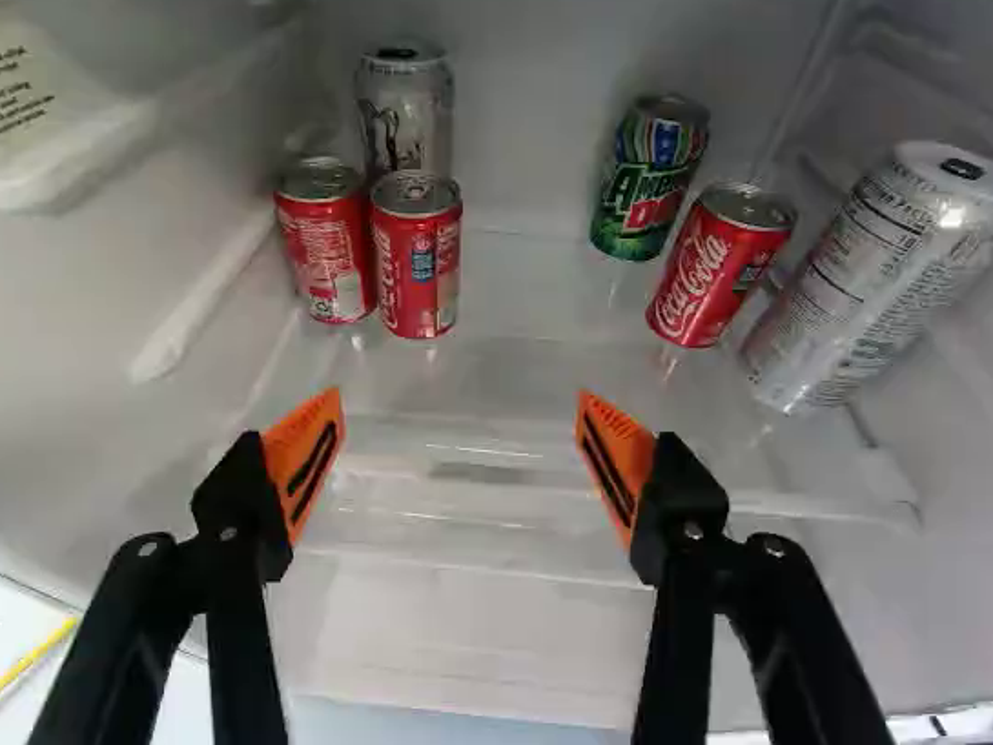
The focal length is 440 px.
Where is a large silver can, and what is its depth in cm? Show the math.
Location: (880, 281)
Edges: (826, 228), (926, 323)
Size in pixels = sqrt((926 - 826)^2 + (323 - 228)^2) = 138 px
True size ≈ 6.7 cm
Depth = focal length * true size / size in pixels = 440 * 6.7 / 138 = 21.4 cm
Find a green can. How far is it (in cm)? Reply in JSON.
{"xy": [649, 184], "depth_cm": 32.8}
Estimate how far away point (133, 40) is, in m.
0.165
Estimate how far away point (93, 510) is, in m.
0.171
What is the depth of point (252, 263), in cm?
26.3
